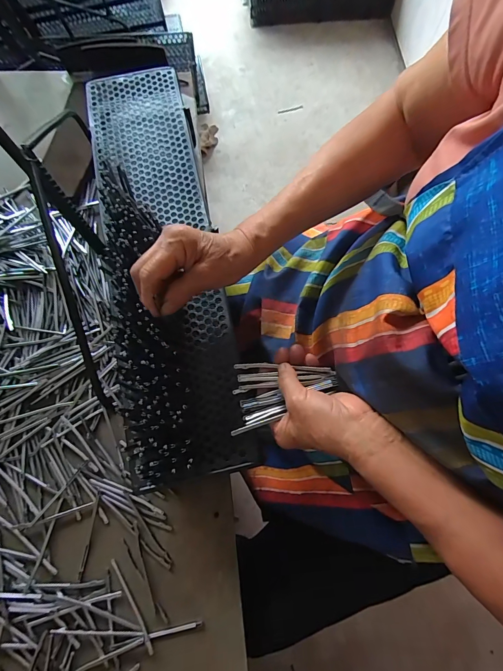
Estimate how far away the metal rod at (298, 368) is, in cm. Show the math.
Opposite edges: (234, 365), (331, 369)
Physical size ≈ 10.8 cm
Apparent size = sqrt((331 - 234)^2 + (369 - 365)^2) = 97 px
Focal length ≈ 330 px
Depth = focal length * physical size / apparent size = 330 * 10.8 / 97 = 36.7 cm
